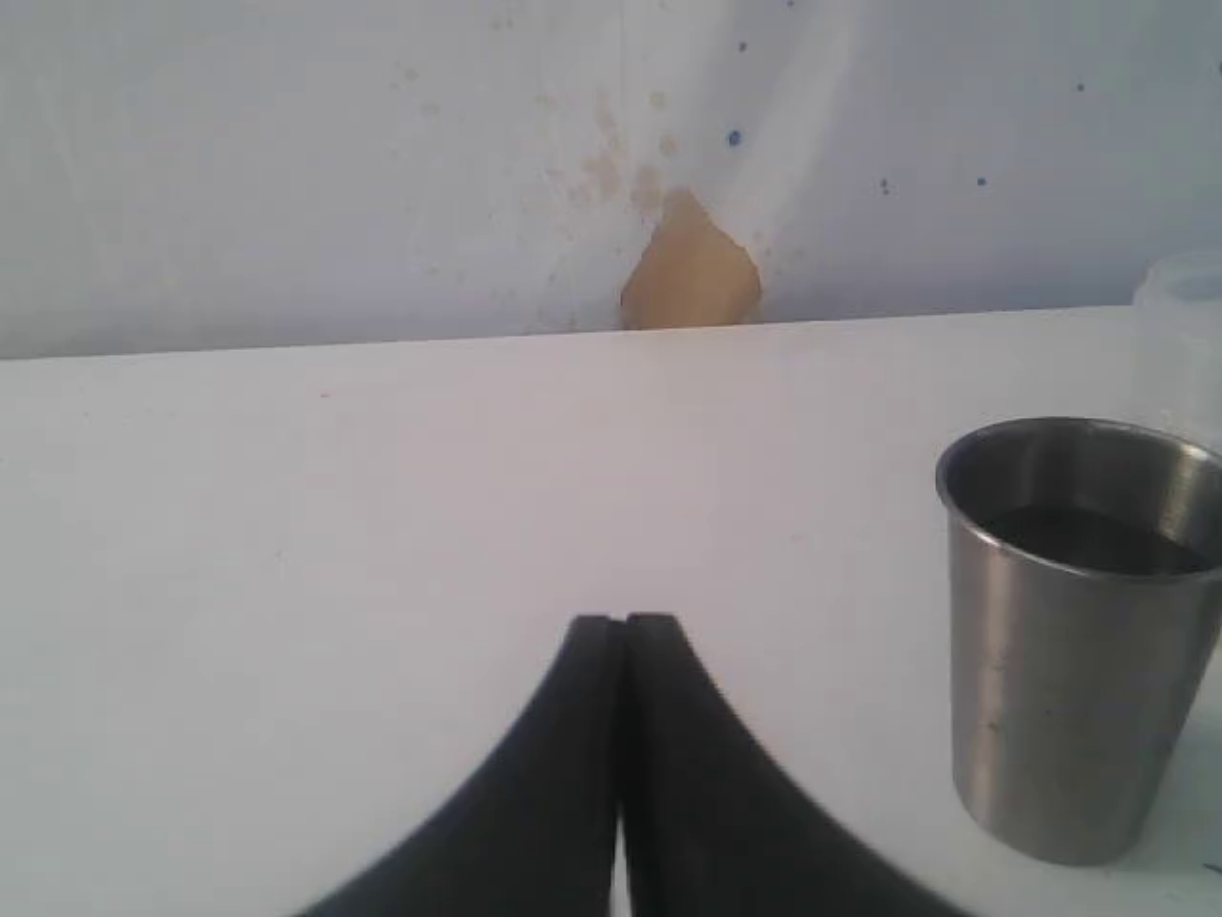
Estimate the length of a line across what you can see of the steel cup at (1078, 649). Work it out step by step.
True span ~ 14.0 cm
Edges: (1078, 419), (1078, 866)
Span in pixels = 866 - 419 = 447 px
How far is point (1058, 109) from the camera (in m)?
0.68
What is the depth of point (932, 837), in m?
0.31
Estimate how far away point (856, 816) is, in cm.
31.6
